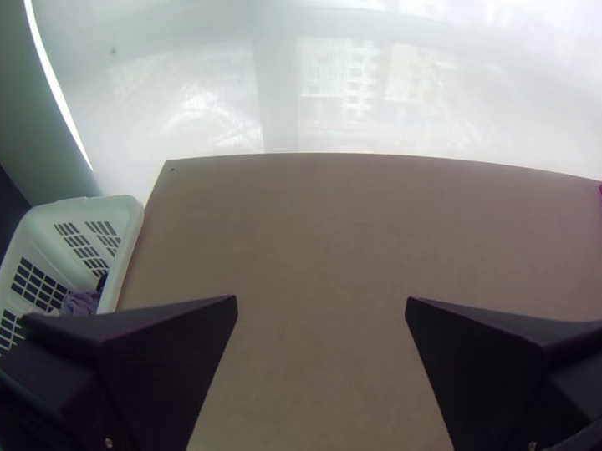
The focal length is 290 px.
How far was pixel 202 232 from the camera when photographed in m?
0.369

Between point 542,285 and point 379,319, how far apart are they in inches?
9.98

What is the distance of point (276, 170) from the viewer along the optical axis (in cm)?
43.6

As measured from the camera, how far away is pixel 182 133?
62.6cm

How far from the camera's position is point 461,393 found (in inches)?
2.47

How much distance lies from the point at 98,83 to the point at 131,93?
0.100 meters

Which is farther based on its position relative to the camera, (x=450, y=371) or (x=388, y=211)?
(x=388, y=211)

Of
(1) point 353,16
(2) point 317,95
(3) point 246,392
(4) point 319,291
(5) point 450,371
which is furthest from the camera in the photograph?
(2) point 317,95

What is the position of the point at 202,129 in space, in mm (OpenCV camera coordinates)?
(-231, -223, 622)

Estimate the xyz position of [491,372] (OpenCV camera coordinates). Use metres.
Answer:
(0.045, 0.036, 0.052)

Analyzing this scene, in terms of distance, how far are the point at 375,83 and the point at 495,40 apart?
0.313m

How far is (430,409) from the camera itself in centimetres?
22.7

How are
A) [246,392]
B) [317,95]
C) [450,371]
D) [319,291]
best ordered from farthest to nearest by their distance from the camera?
[317,95], [319,291], [246,392], [450,371]

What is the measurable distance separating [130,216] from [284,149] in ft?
1.342

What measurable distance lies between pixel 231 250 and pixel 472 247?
0.319 meters

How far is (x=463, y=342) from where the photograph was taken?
6.6 cm

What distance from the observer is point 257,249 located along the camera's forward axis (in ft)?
1.155

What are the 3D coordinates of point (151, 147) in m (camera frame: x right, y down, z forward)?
(-0.384, -0.200, 0.650)

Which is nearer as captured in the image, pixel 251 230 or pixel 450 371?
pixel 450 371

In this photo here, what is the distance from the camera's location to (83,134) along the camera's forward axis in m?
0.595

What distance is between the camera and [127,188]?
0.755 metres

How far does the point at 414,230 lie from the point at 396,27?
414 mm

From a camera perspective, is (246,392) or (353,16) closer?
(246,392)
